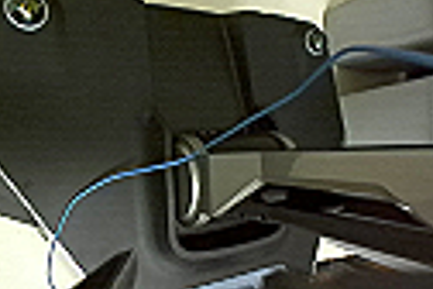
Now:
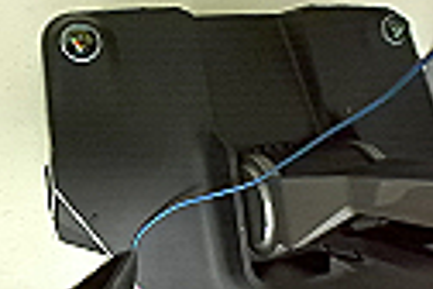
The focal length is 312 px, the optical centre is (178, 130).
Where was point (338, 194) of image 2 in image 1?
[252, 167]
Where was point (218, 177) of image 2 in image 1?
[153, 153]
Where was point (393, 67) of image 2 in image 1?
[312, 74]
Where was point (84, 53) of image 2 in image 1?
[29, 21]
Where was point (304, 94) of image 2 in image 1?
[236, 89]
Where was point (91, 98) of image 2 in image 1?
[33, 67]
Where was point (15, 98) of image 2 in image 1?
out of view
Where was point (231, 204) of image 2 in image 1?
[163, 179]
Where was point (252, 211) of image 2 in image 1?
[181, 185]
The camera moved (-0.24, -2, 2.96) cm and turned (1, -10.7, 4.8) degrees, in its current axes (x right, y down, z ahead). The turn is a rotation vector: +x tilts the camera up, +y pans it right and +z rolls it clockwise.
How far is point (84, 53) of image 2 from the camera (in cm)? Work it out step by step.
Same point in image 1: (29, 21)
Lens distortion: small
Corrected for the turn = (29, 21) rotated by (-1, 10.7, -4.8) degrees = (88, 44)
Shift in y = 44 - 53 = -9 px, too small to triangulate
Depth ≈ 42.6 cm
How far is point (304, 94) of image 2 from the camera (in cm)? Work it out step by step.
Same point in image 1: (236, 89)
Lens distortion: small
Corrected for the turn = (236, 89) rotated by (-1, 10.7, -4.8) degrees = (295, 85)
Shift in x = 295 - 304 = -9 px, too small to triangulate
Depth ≈ 52.4 cm
